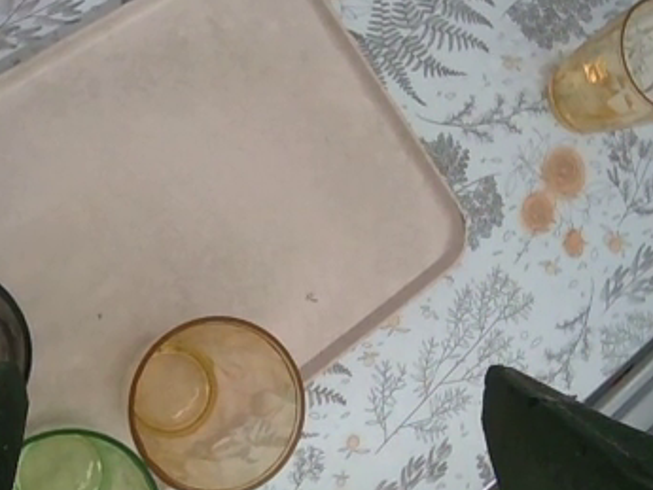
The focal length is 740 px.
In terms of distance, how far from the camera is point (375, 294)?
0.522m

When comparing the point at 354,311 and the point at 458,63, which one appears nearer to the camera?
the point at 354,311

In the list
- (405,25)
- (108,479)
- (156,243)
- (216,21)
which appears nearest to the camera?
(108,479)

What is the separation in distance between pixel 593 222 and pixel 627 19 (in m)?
0.155

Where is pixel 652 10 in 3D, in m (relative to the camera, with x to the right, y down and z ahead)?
(0.218, -0.158, 0.535)

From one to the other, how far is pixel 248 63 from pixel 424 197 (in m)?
0.157

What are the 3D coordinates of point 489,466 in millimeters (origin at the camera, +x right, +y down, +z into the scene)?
(116, 160, 541)

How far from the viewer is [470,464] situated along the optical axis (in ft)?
1.757

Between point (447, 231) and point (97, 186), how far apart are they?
0.818 feet

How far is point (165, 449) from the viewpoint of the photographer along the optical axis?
43.8 centimetres

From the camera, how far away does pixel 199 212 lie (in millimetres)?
484

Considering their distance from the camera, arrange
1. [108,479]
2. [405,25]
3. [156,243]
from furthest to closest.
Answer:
[405,25], [156,243], [108,479]

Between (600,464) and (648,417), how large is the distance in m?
0.551

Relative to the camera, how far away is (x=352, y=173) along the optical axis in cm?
52.8

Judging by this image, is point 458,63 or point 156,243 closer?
point 156,243

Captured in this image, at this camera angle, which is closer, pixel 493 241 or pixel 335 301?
pixel 335 301

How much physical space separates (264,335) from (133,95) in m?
0.214

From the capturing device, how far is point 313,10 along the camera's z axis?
0.534 metres

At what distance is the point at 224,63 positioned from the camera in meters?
0.504

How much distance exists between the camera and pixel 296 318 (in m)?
0.499

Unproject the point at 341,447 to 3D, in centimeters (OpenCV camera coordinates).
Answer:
(1.0, 13.8, 50.2)

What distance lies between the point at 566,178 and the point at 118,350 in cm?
36.5

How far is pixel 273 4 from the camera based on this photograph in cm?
52.3
